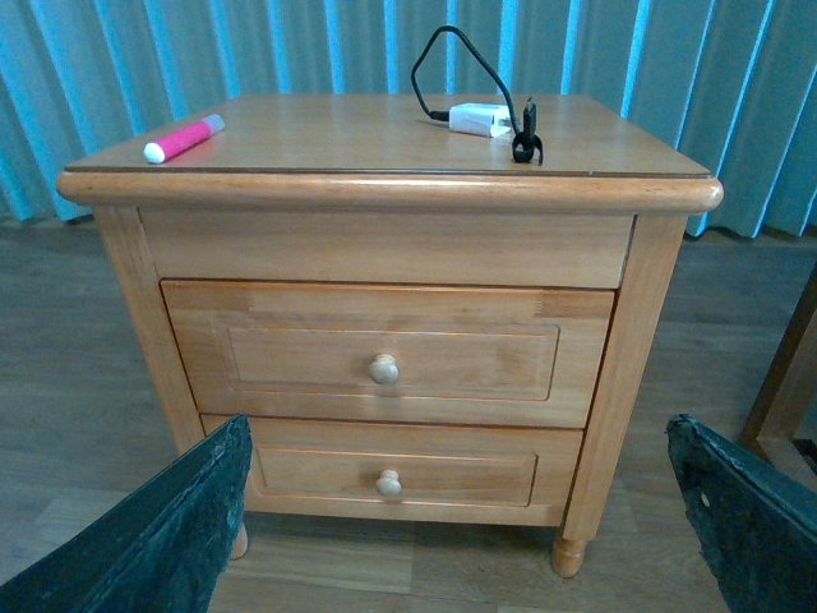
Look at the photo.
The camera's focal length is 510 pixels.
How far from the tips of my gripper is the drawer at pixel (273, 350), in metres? 0.369 metres
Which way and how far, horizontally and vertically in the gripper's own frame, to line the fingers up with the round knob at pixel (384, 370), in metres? 0.029 metres to the left, then 0.186 metres down
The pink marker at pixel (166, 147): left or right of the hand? Left
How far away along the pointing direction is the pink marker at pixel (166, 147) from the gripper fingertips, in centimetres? 32.6 centimetres
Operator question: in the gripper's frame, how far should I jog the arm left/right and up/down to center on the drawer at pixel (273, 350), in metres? 0.128 metres to the left, then 0.182 metres down
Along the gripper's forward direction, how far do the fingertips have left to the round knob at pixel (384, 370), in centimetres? 26.9 centimetres
